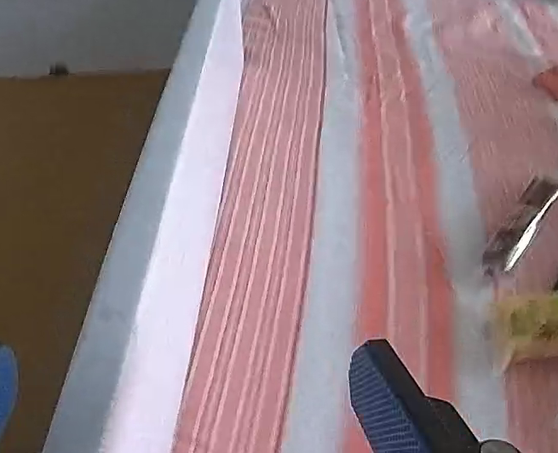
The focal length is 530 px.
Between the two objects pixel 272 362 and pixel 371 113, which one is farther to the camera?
pixel 371 113

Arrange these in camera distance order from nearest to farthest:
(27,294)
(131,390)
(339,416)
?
(131,390) < (339,416) < (27,294)

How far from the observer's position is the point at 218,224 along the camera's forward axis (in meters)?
0.302

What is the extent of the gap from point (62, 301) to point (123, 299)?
122 millimetres

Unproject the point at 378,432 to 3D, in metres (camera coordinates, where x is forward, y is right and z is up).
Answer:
(0.099, 0.021, -0.041)

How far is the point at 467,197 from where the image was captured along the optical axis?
0.321 m

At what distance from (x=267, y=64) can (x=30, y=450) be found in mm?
339

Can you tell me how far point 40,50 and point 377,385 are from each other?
381 mm

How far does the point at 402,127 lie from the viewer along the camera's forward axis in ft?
1.204

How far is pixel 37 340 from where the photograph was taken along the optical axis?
0.235m

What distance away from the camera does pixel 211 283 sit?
0.273m

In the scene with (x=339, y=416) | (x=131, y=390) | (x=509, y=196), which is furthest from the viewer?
(x=509, y=196)

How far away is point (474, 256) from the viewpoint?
0.290m

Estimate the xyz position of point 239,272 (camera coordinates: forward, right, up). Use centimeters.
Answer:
(27.9, -2.1, -2.5)

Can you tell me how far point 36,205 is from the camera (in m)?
0.295

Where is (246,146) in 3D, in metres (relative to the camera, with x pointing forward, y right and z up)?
(0.349, -0.021, 0.053)

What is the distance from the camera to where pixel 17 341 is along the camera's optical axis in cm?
23.3

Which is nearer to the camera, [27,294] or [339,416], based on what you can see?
[339,416]

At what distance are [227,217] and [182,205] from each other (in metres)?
0.100

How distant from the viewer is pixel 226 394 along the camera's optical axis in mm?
232

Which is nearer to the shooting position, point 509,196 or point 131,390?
point 131,390

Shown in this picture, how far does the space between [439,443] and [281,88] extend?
347 millimetres

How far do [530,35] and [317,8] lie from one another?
229 millimetres
